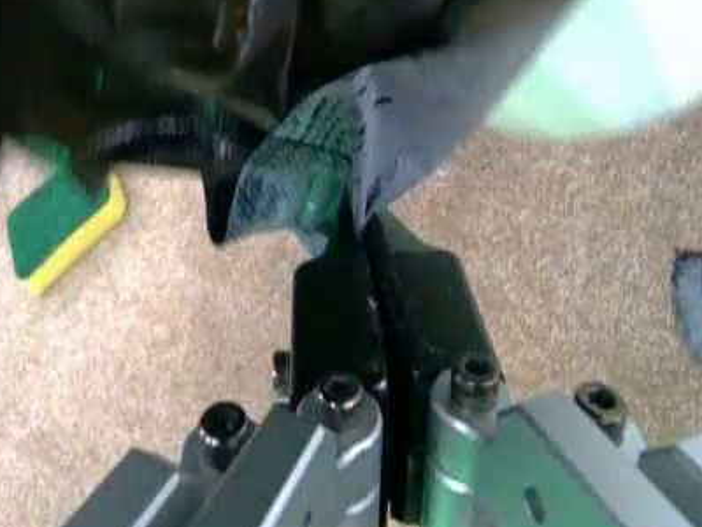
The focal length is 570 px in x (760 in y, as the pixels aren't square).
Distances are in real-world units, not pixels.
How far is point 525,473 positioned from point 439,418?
0.014 m

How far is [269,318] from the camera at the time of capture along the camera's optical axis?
18.56 inches

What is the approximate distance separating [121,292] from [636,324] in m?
0.418

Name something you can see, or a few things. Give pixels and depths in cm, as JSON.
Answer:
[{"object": "sponge", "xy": [67, 223], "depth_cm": 53.7}]

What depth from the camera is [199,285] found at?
498 mm

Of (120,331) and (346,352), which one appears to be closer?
(346,352)

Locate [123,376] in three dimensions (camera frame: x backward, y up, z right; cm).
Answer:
(-48.9, -7.4, -19.8)

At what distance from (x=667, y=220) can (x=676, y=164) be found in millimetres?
35

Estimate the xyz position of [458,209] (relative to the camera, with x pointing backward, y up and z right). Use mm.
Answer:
(-452, 31, 82)

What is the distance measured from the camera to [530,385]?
1.312 feet

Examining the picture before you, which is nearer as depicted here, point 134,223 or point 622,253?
point 622,253

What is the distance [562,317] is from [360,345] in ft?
1.119

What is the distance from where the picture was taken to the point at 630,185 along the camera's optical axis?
0.425 meters

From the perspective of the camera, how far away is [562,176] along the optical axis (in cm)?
43.9

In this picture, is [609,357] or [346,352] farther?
[609,357]

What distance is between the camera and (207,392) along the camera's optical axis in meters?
0.467

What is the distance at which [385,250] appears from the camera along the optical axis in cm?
12.3

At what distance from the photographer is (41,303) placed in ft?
1.764
